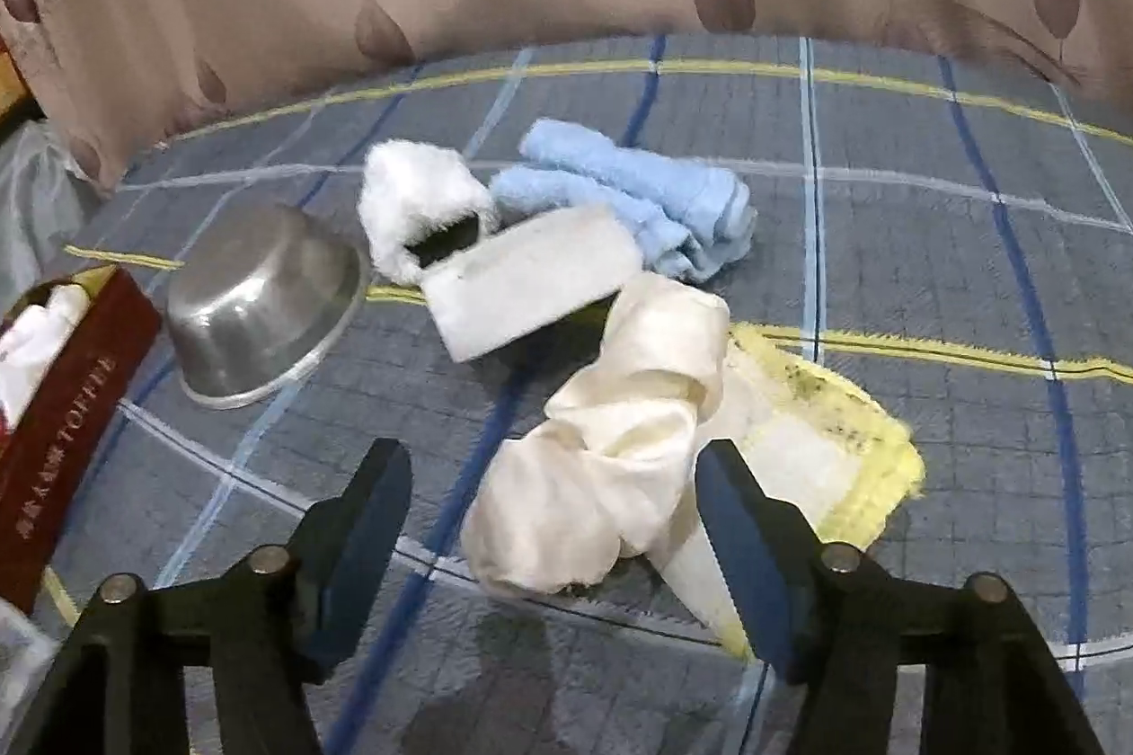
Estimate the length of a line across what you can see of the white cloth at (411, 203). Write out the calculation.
Actual size: about 5.8 cm
Endpoints: (366, 235), (466, 166)
Apparent size = sqrt((466 - 366)^2 + (235 - 166)^2) = 121 px
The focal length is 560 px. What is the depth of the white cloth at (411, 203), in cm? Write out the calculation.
Depth = focal length * actual size / apparent size = 560 * 5.8 / 121 = 26.8 cm
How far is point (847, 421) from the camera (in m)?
0.121
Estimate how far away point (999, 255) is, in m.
0.189
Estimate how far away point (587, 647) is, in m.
0.131
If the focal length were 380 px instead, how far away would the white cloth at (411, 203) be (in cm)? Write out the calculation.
Depth = focal length * actual size / apparent size = 380 * 5.8 / 121 = 18.2 cm
